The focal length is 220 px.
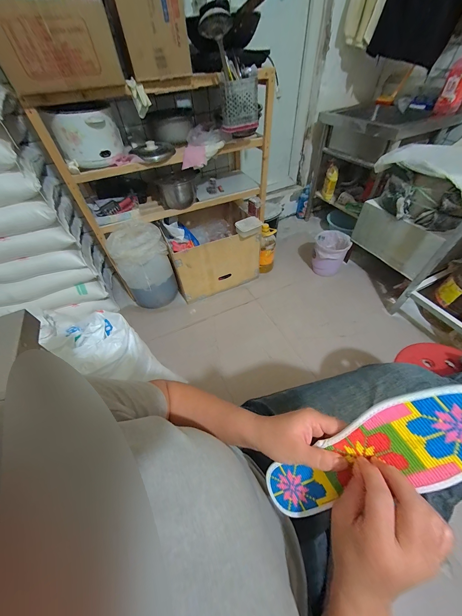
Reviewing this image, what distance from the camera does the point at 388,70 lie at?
1.407 metres

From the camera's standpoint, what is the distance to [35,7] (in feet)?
1.805

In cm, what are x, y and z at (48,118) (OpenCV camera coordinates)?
(-65.5, -68.2, 79.2)

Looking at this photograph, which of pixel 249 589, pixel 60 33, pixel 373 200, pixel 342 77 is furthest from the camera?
pixel 342 77

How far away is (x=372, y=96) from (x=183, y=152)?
1.530m

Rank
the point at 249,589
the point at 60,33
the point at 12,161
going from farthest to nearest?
the point at 12,161
the point at 60,33
the point at 249,589

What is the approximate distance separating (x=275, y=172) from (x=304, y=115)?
0.392 m

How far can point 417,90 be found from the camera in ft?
4.400

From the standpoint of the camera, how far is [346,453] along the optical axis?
0.239m

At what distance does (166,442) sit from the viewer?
0.219 m

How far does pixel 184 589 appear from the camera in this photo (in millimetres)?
170

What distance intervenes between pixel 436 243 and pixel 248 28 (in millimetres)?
1210

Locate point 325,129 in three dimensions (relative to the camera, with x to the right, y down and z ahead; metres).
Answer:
(0.632, -1.192, 1.472)

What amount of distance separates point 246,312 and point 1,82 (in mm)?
1414

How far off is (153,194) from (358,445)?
1.388 meters

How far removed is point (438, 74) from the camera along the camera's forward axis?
49.63 inches

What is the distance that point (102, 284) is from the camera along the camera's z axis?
4.292 feet

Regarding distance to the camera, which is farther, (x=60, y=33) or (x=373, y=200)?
(x=373, y=200)

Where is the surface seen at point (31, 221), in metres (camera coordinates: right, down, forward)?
(-0.863, -0.373, 0.952)

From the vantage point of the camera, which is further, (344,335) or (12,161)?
(344,335)

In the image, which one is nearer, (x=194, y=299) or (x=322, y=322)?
(x=322, y=322)

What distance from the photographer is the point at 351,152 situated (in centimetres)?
147.6

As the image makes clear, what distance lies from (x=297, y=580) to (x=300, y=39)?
2228mm
